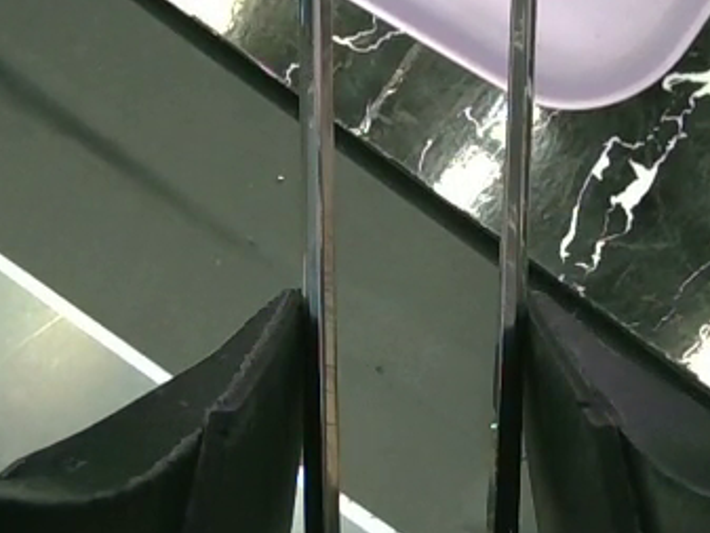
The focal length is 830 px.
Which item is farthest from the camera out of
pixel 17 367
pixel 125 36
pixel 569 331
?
pixel 17 367

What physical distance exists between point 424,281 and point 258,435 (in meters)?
0.175

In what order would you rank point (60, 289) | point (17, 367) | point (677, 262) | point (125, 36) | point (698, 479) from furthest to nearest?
point (17, 367), point (60, 289), point (125, 36), point (677, 262), point (698, 479)

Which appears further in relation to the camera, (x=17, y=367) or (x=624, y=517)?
(x=17, y=367)

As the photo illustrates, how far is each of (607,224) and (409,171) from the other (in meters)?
0.064

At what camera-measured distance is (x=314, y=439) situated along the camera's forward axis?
140mm

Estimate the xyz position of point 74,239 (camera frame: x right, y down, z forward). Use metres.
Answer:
(-0.102, -0.011, 0.311)

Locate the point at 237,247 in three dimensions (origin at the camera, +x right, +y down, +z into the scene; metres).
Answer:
(-0.041, -0.007, 0.292)

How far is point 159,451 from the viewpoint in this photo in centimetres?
8.4

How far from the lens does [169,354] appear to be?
0.322m

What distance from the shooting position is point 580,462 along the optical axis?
0.092 metres

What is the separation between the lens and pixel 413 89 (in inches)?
9.84

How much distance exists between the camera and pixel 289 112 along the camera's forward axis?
26.5cm

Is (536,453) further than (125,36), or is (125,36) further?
(125,36)

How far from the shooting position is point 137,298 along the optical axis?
1.033ft

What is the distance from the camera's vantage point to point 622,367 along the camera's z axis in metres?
0.104

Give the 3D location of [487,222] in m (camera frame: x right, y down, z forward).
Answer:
(0.043, -0.014, 0.262)

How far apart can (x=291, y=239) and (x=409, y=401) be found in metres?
0.072

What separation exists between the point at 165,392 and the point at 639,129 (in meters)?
0.178

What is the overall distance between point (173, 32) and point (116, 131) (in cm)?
4.3

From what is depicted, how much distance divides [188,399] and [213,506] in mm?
17

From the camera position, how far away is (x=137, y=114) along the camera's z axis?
11.07 inches

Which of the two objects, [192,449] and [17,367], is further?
[17,367]
